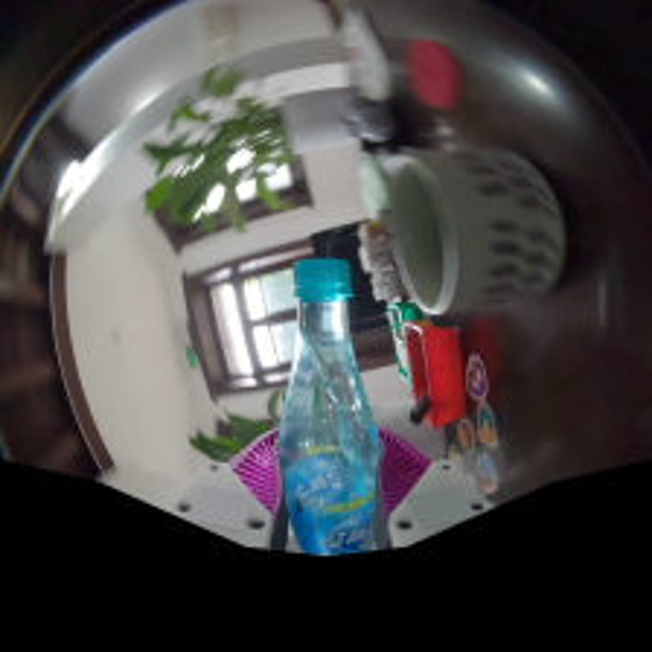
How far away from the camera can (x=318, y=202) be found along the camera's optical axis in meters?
3.226

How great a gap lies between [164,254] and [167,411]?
2.340m

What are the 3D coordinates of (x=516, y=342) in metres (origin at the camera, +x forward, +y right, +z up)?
(0.183, 0.172, -0.016)

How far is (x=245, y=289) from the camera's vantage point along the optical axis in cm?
370.1

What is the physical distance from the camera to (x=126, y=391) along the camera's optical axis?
83.19 inches

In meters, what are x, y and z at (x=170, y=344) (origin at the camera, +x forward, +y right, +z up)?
(3.236, -2.325, -0.300)

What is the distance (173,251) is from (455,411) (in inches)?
160.43

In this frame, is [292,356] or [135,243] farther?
[292,356]

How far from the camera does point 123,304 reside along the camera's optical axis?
2332 mm

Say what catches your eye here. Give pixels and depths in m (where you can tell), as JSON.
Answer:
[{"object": "clear water bottle", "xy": [327, 423]}, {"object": "leafy plant", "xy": [219, 161], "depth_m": 0.450}, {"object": "white striped mug", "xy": [467, 228], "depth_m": 0.120}]

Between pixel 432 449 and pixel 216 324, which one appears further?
pixel 216 324

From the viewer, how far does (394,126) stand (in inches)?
11.25

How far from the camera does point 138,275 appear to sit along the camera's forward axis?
2.664m

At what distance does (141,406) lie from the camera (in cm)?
229.9

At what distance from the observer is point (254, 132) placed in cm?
41.9

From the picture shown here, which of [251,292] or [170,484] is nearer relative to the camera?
[170,484]

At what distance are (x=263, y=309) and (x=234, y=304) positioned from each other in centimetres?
47.4

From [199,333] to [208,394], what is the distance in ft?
3.202
